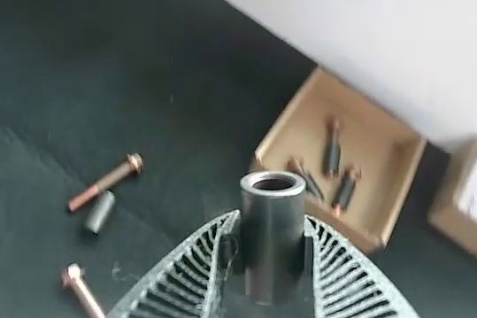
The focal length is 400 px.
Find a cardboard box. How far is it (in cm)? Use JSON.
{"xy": [380, 144], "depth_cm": 51.2}
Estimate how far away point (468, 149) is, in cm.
50.6
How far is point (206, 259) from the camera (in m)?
0.109
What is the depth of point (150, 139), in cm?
43.5
